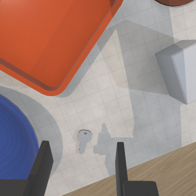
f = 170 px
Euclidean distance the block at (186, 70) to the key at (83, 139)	16 cm
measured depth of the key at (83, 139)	24 cm
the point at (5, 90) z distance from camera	21 cm
